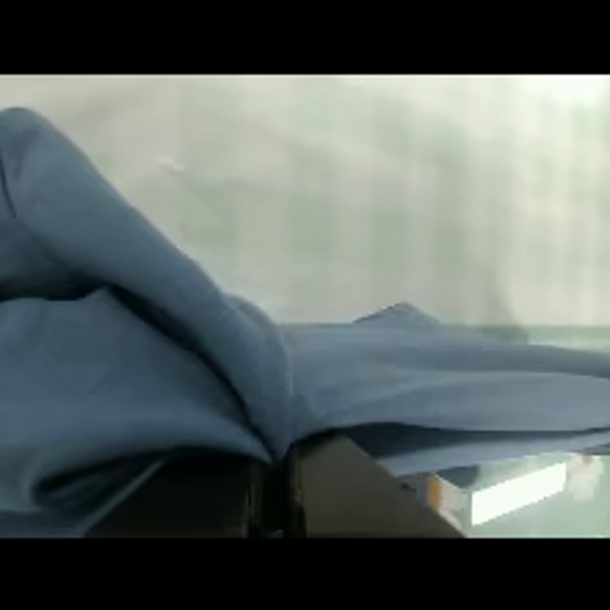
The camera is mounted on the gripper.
What's the extra depth of the surface at (443, 186) beyond the surface at (302, 178) (meters)? Round it.
0.10 meters
What's the extra depth of the surface at (387, 153) beyond the surface at (296, 161) (meters)? Round it.
0.06 meters
What's the extra depth of the surface at (478, 266) beyond the surface at (202, 153) (meters)? Round it.
0.19 meters
